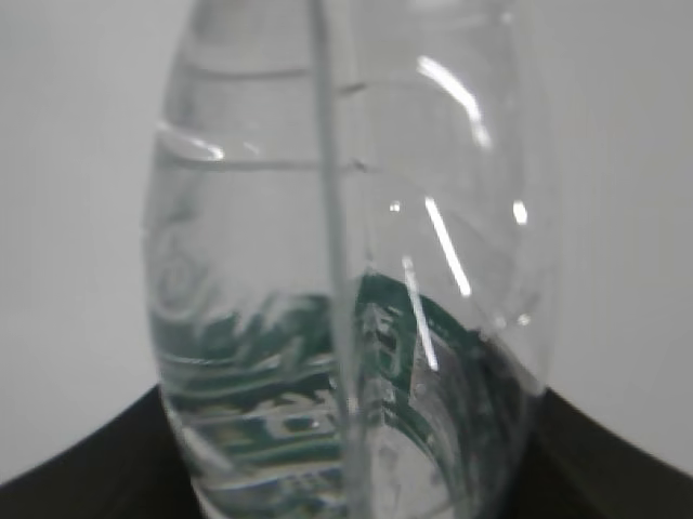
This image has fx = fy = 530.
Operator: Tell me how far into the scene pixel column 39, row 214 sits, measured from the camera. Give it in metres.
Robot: approximately 0.355 m
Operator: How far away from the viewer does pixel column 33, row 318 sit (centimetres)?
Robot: approximately 34.9 cm
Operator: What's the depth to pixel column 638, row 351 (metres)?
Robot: approximately 0.253 m
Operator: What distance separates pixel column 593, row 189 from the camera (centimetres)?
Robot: approximately 26.2 cm
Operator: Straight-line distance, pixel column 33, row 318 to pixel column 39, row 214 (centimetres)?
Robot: approximately 6.8 cm
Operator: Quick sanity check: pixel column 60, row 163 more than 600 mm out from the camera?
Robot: no
